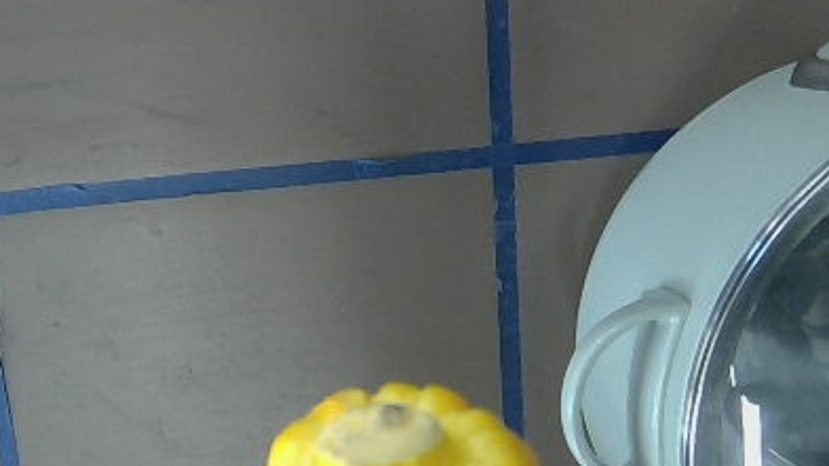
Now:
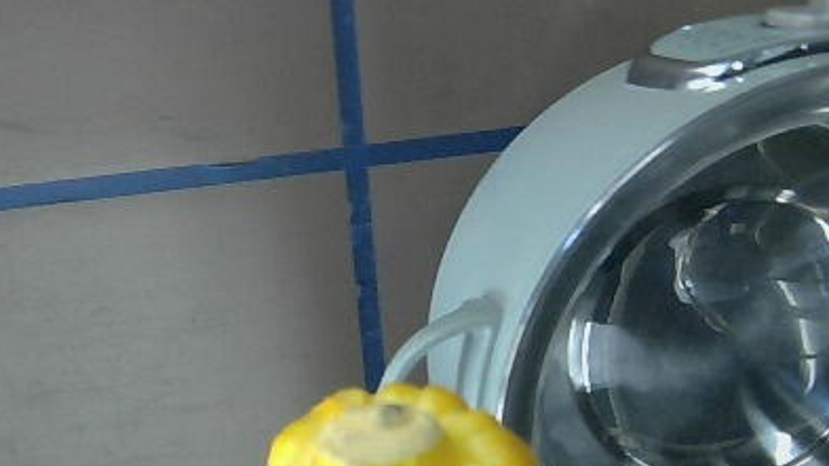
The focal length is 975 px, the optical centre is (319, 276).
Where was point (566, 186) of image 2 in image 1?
[750, 183]
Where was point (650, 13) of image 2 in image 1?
[795, 22]
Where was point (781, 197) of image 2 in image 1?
out of view
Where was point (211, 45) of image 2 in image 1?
[372, 43]
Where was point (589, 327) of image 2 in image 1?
hidden
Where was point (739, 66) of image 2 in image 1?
out of view
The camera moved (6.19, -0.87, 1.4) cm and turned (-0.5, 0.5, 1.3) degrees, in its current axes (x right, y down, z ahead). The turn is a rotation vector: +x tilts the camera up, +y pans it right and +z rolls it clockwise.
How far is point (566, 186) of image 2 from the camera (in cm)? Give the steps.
In image 1: (750, 183)
Lens distortion: small
Corrected for the turn = (750, 183) rotated by (0.5, -0.5, -1.3) degrees = (738, 165)
Disparity in x = 738 − 566 = 172 px
Pixels from centre = 738 − 319 = 419 px
Depth = (focal length × move right − pixels from centre × move ahead) / disparity = (975 × 6.19 − 419 × 1.4) / 172 = (6035.25 − 586.6) / 172 = 5448.65 / 172 = 31.7 cm
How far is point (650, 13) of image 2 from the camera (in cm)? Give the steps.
In image 1: (795, 22)
Lens distortion: small
Corrected for the turn = (795, 22) rotated by (0.5, -0.5, -1.3) degrees = (780, 3)
Disparity in x = 780 − 650 = 130 px
Pixels from centre = 780 − 319 = 461 px
Depth = (focal length × move right − pixels from centre × move ahead) / disparity = (975 × 6.19 − 461 × 1.4) / 130 = (6035.25 − 645.4) / 130 = 5389.85 / 130 = 41.5 cm
